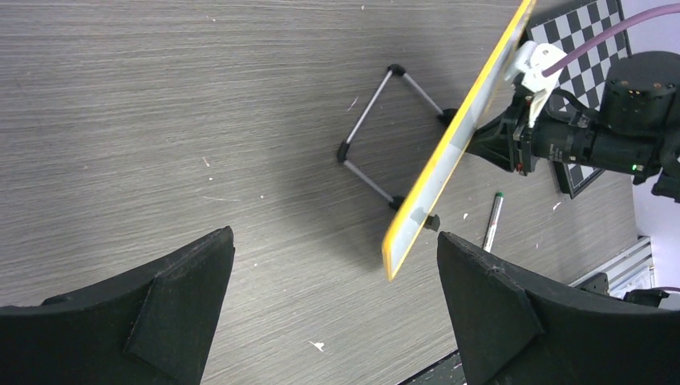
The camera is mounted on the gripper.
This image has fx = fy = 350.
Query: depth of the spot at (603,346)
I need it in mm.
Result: around 56 mm
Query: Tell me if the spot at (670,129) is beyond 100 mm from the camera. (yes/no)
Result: yes
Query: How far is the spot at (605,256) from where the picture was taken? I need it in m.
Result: around 0.709 m
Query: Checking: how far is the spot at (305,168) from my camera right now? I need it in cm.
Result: around 39.8 cm
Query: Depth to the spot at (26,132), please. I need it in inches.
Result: around 11.2 in
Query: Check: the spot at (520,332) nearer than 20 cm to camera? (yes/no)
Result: yes
